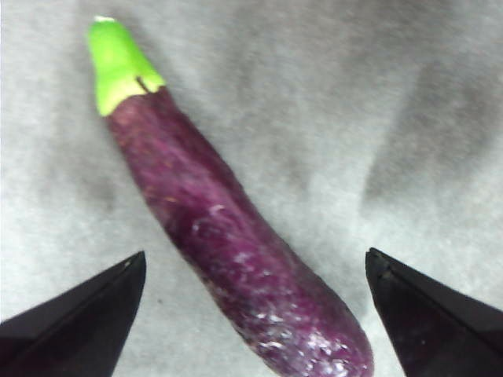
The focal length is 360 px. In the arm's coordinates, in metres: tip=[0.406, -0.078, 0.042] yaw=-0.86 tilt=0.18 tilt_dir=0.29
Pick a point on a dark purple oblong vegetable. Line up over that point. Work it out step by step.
Dark purple oblong vegetable: pixel (291, 318)
Where the gripper would land: (257, 261)
Gap right in the image ≈ 0.011 m
Gap up in the image ≈ -0.018 m
Image right, in the arm's axes = (cos(yaw), sin(yaw)) = (cos(-0.86), sin(-0.86)) = (0.652, -0.758)
Image up, in the arm's axes = (-sin(yaw), cos(yaw)) = (0.758, 0.652)
Move = gap right × image right + gap up × image up = 0.011 × (0.652, -0.758) + (-0.018) × (0.758, 0.652) = (-0.006, -0.020) m
New position = tip + move = (0.406, -0.078) + (-0.006, -0.020) = (0.400, -0.098) m
Distance to move = √((-0.006)² + (-0.020)²) = 0.021 m
Already lined up (within 0.02 m)? 0.021 ≥ 0.02, so no
